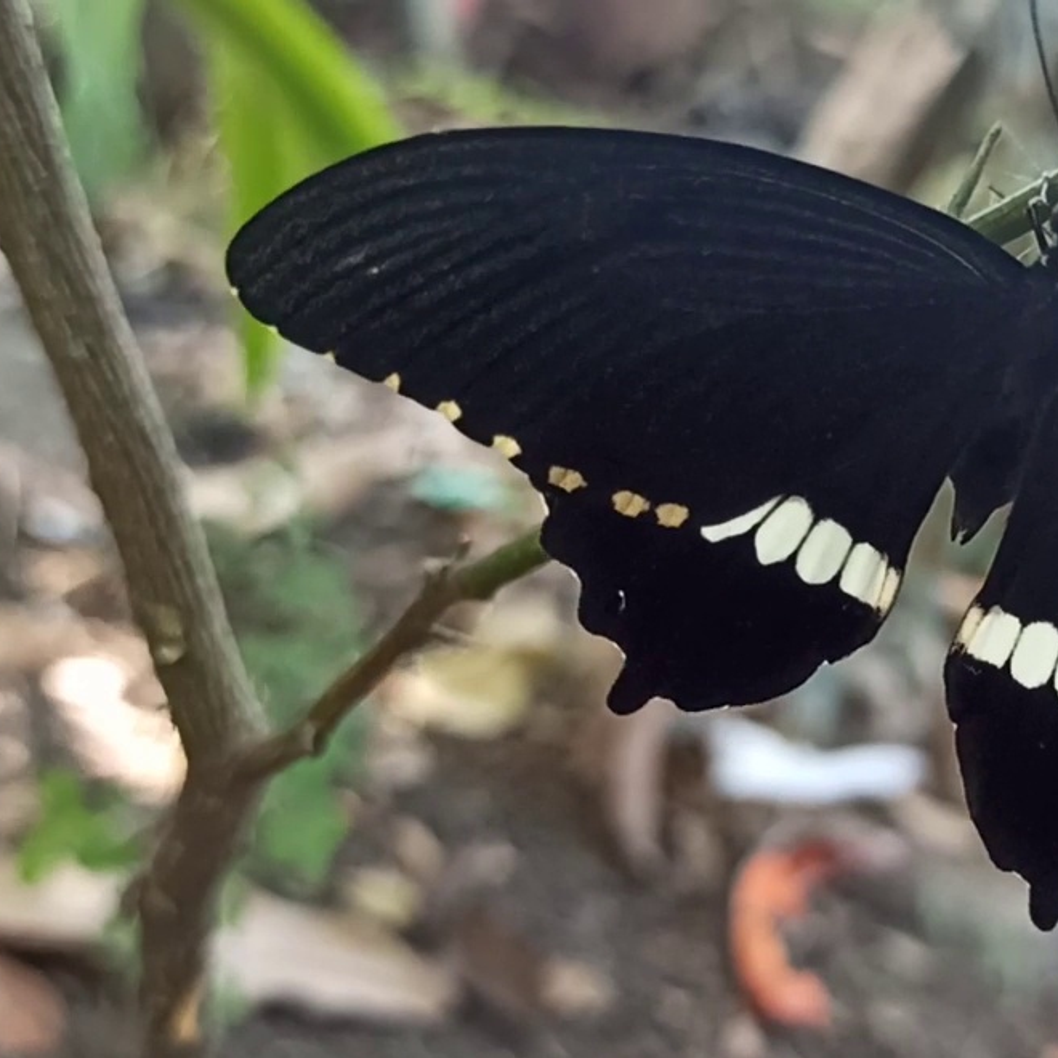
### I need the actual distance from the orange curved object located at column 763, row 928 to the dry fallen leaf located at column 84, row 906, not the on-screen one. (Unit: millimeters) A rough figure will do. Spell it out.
one hundred twenty millimetres

